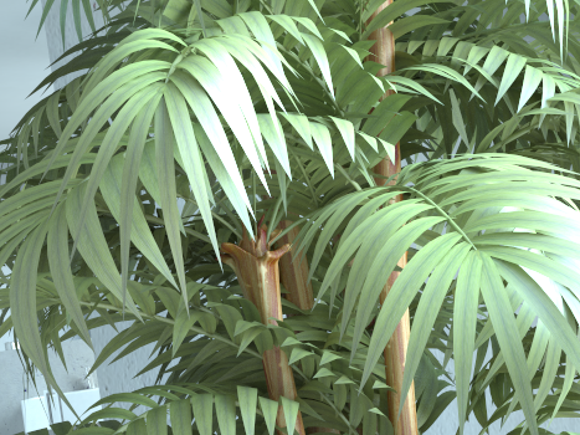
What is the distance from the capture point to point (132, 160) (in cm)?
53

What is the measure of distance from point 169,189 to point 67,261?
3.4 inches

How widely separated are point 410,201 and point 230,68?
5.3 inches

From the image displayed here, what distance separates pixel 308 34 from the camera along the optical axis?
0.79 metres

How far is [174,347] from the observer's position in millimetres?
792

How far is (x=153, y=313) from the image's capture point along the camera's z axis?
876 mm

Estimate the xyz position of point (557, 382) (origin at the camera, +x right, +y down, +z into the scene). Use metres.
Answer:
(0.23, 0.14, 0.95)

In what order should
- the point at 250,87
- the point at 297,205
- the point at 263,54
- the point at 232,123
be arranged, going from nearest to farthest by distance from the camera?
the point at 232,123
the point at 263,54
the point at 250,87
the point at 297,205

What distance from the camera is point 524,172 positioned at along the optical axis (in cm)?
62

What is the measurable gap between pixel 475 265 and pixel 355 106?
1.20 feet

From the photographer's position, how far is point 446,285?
20.4 inches

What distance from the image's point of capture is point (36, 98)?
208 centimetres

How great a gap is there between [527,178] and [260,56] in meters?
0.16

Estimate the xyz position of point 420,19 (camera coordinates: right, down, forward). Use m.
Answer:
(0.11, -0.16, 0.92)

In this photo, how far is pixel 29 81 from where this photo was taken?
2.08 metres

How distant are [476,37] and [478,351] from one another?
0.36 meters

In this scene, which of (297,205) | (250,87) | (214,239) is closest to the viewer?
(214,239)

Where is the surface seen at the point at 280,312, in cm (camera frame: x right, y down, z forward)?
(-1, 8, 92)

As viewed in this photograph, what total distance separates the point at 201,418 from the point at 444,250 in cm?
32

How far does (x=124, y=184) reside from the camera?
527 millimetres

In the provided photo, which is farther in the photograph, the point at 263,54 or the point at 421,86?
the point at 421,86

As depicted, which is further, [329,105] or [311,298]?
[311,298]
